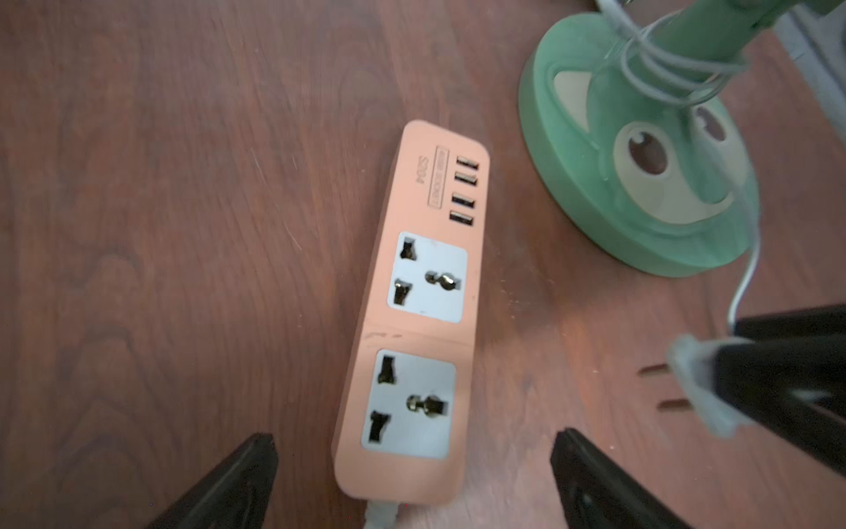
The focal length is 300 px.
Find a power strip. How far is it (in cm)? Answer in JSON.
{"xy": [401, 428], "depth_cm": 10.8}
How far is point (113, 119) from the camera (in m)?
0.14
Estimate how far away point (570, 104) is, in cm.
19.7
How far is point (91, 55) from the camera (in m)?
0.14
